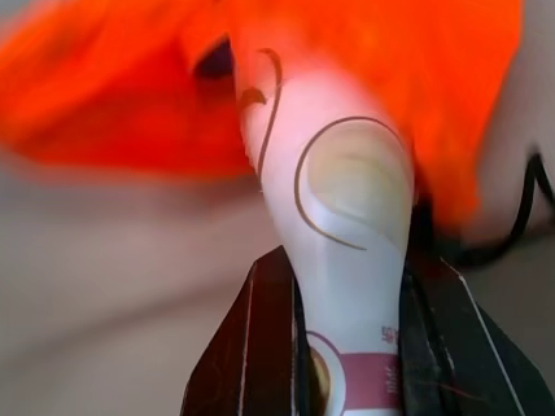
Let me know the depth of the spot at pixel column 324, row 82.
Approximately 0.081 m.

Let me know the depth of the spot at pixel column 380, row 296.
Approximately 0.065 m.

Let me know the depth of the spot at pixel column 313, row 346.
Approximately 0.064 m.

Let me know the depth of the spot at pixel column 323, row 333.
Approximately 0.064 m.

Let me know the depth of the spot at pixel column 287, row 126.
Approximately 0.078 m.

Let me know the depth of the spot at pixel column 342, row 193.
Approximately 0.069 m.

